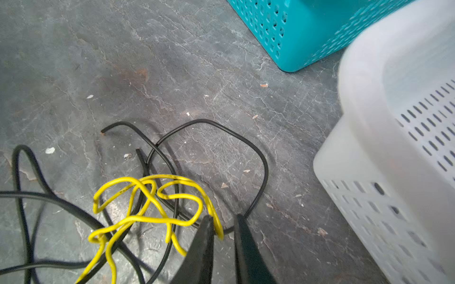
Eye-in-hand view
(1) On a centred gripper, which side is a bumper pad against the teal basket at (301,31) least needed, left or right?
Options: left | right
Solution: left
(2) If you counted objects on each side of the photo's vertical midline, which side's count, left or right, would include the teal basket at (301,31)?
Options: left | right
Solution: right
